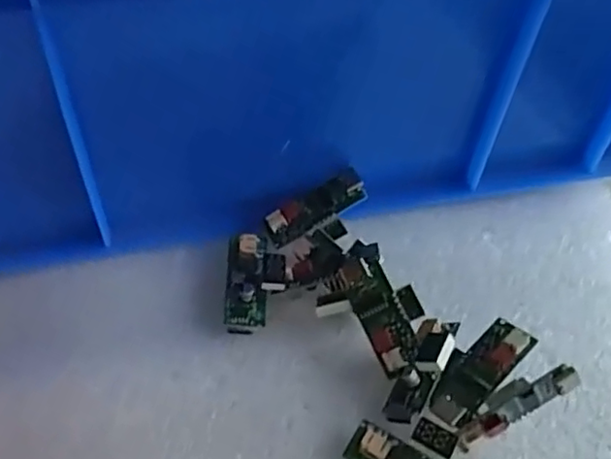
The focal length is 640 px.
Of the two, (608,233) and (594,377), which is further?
(608,233)

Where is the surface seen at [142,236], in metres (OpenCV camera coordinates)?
(-0.063, 0.003, 0.238)

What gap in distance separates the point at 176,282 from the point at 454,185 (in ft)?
0.383

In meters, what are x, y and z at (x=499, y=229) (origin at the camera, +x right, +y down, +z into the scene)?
(0.075, 0.001, 0.258)

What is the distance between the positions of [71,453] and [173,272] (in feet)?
0.243

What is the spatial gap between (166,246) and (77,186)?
0.041 metres

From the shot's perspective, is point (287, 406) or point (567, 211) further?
point (567, 211)

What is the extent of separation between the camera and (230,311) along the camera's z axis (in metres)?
0.218

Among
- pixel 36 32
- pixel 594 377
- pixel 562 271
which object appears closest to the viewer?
pixel 36 32

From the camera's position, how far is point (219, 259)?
234 millimetres

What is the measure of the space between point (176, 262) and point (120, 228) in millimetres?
26

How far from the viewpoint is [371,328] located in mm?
207

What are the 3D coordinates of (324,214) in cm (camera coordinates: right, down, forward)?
(0.6, -0.5, 23.6)

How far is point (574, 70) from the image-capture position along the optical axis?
0.238 meters

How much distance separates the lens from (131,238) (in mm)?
237

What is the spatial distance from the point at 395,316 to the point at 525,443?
0.179 ft

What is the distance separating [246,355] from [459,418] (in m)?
0.070

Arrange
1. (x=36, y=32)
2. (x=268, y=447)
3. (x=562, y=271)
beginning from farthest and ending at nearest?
1. (x=562, y=271)
2. (x=268, y=447)
3. (x=36, y=32)

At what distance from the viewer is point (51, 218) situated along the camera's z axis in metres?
0.223

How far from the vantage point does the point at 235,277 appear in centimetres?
22.6

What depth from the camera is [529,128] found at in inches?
10.11

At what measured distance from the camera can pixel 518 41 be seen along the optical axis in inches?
8.63

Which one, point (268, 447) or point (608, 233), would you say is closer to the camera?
point (268, 447)
